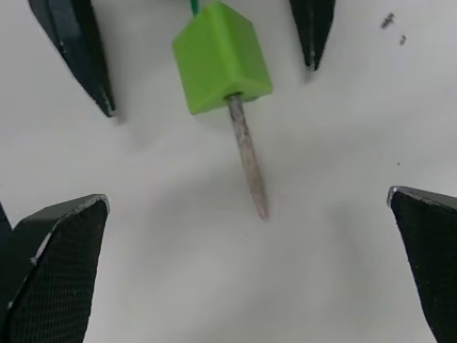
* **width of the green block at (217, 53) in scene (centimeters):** 3.0
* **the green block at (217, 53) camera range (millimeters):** 136
